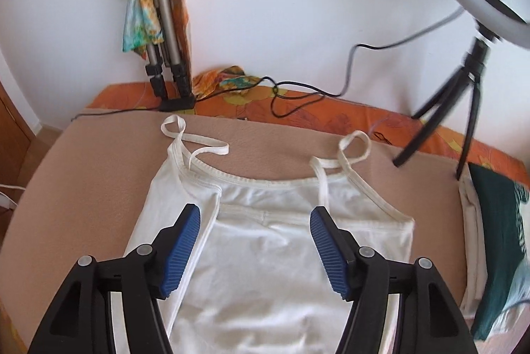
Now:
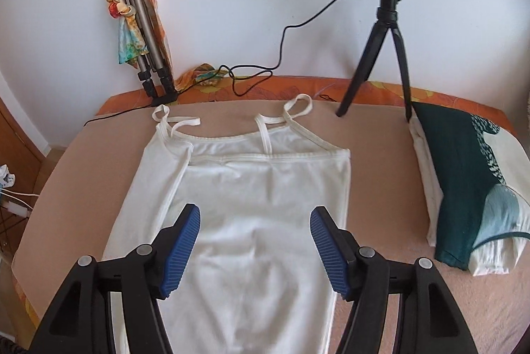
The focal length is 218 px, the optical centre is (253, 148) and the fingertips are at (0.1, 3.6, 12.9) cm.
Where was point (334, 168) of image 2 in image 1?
[396, 240]
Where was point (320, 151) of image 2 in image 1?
[386, 220]
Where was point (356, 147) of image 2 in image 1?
[415, 210]
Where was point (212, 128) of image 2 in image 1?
[246, 163]
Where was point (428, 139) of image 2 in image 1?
[483, 210]
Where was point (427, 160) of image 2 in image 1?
[477, 232]
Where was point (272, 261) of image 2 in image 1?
[324, 349]
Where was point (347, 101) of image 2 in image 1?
[410, 150]
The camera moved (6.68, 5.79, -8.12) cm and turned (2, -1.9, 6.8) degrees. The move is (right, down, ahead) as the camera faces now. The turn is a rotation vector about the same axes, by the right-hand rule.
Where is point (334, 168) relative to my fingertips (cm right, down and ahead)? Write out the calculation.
In image 1: (396, 240)
Lens distortion: too large to triangulate
Depth by eye: about 24.6 cm
Right of the camera: about 9.6 cm
Down from the camera: about 2.3 cm
Offset = (right, down, depth) - fingertips = (9.6, 2.3, 24.6) - (0.1, 3.6, 12.9) = (9.5, -1.3, 11.7) cm
Between the fingers? no
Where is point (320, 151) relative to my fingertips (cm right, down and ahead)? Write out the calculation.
In image 1: (386, 220)
Lens distortion: too large to triangulate
Depth by eye: about 26.9 cm
Right of the camera: about 8.5 cm
Down from the camera: about 0.4 cm
Offset = (right, down, depth) - fingertips = (8.5, 0.4, 26.9) - (0.1, 3.6, 12.9) = (8.4, -3.2, 14.0) cm
Between the fingers? no
